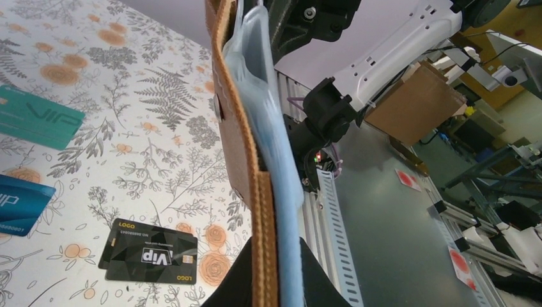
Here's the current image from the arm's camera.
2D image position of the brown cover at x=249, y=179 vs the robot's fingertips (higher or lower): higher
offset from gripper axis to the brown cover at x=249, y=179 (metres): 0.007 left and 0.035 up
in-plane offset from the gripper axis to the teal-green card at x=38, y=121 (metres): 0.270 left and 0.027 down
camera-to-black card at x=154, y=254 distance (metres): 0.286
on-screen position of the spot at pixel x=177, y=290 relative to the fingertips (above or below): below
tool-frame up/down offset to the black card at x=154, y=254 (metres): 0.145 down
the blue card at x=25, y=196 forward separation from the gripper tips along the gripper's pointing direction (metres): 0.140
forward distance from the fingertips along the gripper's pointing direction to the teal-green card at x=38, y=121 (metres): 0.222
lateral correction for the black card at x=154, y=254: left
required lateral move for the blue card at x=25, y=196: left
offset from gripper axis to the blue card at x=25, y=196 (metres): 0.235 left and 0.074 down
